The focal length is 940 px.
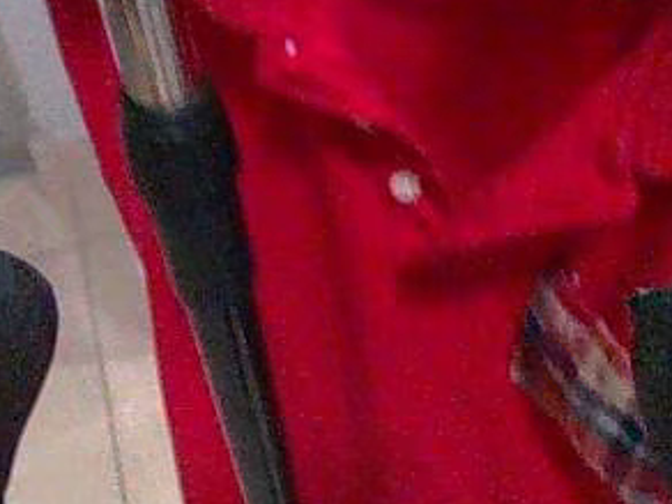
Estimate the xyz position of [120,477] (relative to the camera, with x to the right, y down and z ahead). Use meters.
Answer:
(-0.238, 0.249, 1.024)

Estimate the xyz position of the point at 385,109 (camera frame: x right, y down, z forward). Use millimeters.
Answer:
(16, -47, 313)

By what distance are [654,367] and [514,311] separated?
0.960 feet

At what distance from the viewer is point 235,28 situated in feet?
0.967

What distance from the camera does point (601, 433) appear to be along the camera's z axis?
1.245ft

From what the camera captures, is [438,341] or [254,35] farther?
[438,341]

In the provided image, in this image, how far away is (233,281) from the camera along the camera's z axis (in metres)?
0.293

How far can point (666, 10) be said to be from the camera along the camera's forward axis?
0.285m

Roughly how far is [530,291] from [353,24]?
13.3 centimetres

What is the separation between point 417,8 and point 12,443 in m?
0.247

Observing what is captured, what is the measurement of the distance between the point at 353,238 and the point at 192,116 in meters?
0.141

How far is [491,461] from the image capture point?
0.449m

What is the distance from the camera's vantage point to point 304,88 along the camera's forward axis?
30.0cm

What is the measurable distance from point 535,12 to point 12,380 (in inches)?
9.88

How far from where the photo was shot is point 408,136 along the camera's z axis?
32.6cm

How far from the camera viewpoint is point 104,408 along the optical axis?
3.561ft

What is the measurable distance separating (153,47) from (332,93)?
82mm

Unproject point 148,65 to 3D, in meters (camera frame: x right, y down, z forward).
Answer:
(-0.048, -0.048, 0.236)

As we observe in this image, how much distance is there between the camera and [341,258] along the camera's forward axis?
0.388m
